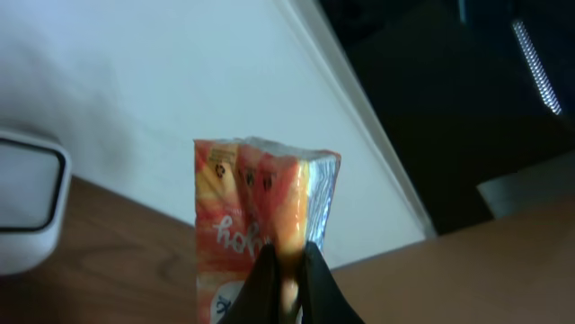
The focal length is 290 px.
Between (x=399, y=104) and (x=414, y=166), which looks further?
(x=414, y=166)

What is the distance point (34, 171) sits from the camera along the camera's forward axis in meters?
0.282

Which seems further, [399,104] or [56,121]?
[399,104]

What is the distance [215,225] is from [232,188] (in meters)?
0.017

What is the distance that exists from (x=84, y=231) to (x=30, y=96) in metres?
0.180

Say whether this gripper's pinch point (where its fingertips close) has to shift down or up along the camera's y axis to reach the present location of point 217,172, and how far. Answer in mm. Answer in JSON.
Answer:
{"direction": "up", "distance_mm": 31}

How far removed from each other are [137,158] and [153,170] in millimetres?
30

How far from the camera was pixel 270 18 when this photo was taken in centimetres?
27.8

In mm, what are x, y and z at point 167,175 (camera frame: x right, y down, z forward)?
(-170, 21, 421)

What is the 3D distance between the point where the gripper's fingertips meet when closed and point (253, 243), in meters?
0.015

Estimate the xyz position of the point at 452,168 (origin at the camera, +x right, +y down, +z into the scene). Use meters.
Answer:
(0.387, 0.019, 0.670)

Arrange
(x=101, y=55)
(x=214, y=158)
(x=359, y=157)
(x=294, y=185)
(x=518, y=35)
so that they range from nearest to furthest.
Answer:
(x=294, y=185)
(x=214, y=158)
(x=101, y=55)
(x=359, y=157)
(x=518, y=35)

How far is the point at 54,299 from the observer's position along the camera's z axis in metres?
0.324

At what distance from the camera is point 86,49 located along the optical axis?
272mm

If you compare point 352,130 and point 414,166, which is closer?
point 352,130

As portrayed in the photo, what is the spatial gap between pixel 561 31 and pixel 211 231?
705 millimetres

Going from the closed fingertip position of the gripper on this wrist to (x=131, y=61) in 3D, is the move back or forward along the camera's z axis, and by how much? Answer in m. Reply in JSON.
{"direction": "forward", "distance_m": 0.192}

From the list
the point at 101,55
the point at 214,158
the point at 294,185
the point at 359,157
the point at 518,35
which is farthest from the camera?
the point at 518,35

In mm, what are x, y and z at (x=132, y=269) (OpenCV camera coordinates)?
(-220, 157, 417)

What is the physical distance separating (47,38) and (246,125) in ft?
0.690

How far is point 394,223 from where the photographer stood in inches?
26.89

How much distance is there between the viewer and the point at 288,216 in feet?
0.281

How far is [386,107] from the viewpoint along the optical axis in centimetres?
57.1

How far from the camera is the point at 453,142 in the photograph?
0.631 meters

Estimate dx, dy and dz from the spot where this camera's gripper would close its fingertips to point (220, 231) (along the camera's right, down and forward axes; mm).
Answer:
(-24, -8, 15)

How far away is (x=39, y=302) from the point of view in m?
0.312
